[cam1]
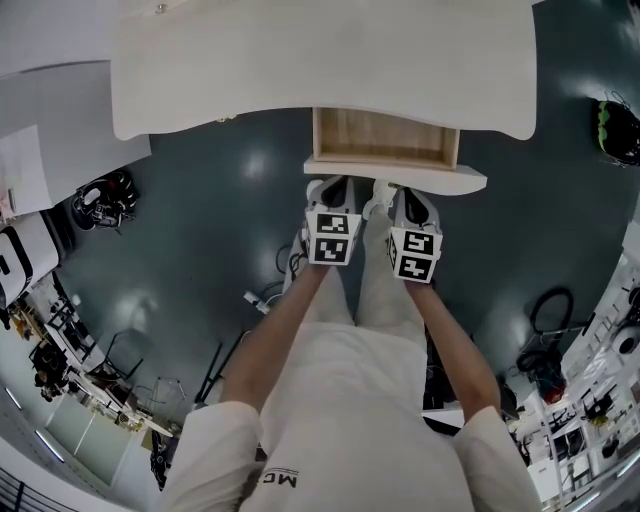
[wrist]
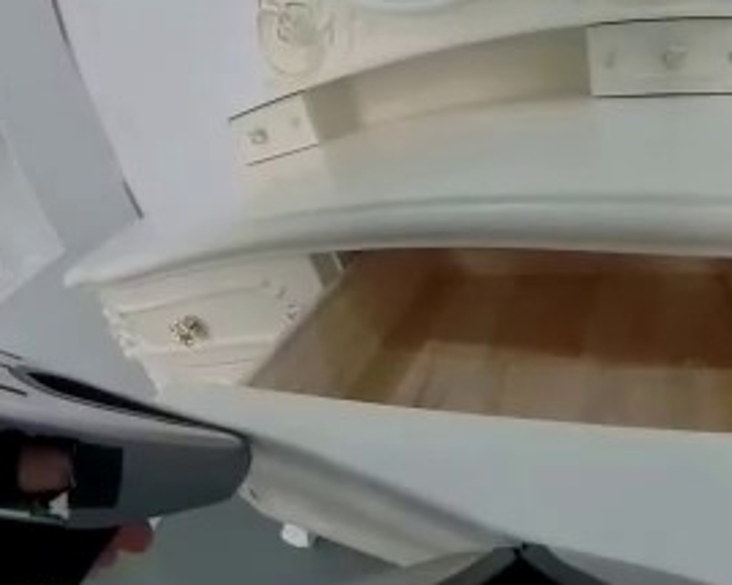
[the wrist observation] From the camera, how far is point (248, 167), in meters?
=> 0.684
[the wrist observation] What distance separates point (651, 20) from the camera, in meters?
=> 0.299
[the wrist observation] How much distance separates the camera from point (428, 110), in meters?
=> 0.603
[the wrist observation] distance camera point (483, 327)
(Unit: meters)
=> 0.330
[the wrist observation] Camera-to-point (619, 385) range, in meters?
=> 0.223
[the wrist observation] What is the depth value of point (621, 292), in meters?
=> 0.294
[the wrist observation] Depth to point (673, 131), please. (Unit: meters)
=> 0.219
